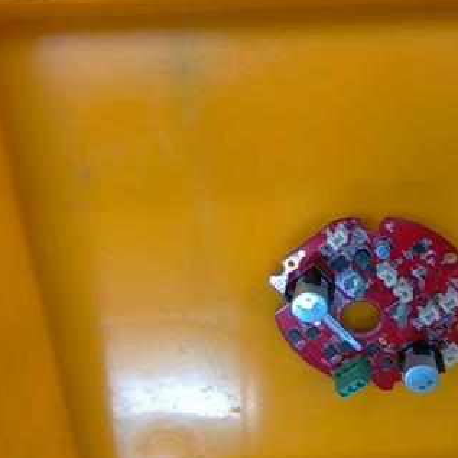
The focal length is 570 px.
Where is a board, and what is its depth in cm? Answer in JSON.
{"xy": [377, 305], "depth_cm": 25.7}
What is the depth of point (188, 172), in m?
0.240
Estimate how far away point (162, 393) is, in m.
0.282
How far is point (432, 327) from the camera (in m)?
0.260
